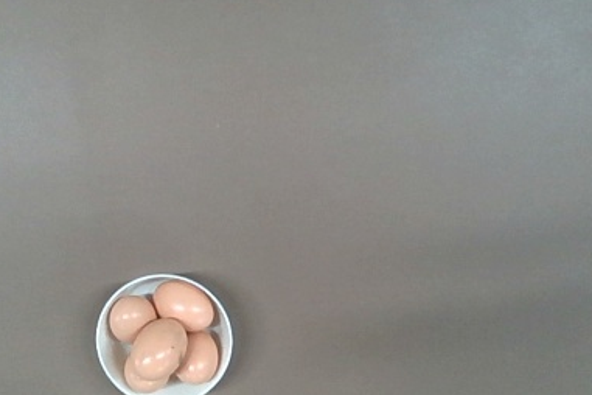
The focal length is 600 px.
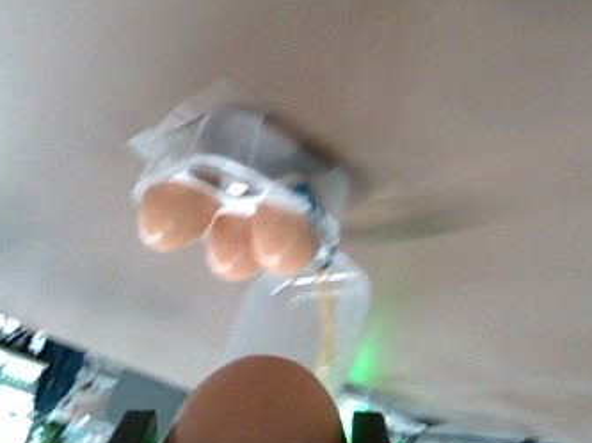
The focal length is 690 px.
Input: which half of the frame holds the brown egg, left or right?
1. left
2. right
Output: 1
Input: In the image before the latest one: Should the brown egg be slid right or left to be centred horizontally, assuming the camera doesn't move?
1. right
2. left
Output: 1
